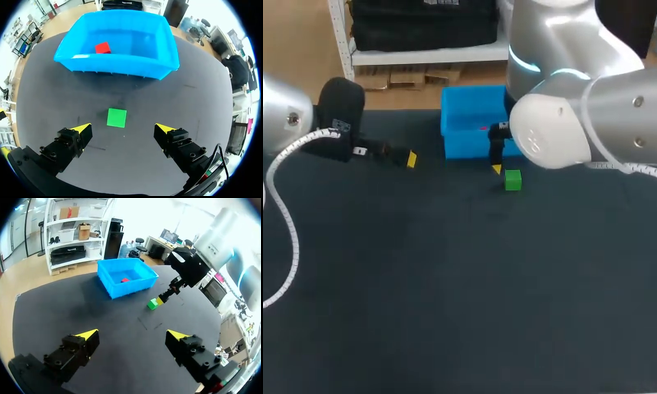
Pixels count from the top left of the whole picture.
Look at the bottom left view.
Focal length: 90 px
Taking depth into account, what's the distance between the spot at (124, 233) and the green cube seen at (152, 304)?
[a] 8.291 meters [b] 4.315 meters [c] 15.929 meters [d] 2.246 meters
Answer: d
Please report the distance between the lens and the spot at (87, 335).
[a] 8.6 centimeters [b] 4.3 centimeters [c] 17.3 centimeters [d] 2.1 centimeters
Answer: a
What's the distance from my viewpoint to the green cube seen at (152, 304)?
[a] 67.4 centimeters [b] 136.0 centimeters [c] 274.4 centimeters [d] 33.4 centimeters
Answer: d
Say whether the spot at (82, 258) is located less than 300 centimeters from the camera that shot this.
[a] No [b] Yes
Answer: b
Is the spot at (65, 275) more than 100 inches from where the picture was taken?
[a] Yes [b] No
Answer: b
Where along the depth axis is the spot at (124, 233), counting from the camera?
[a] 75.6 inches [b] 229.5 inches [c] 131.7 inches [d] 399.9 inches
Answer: a
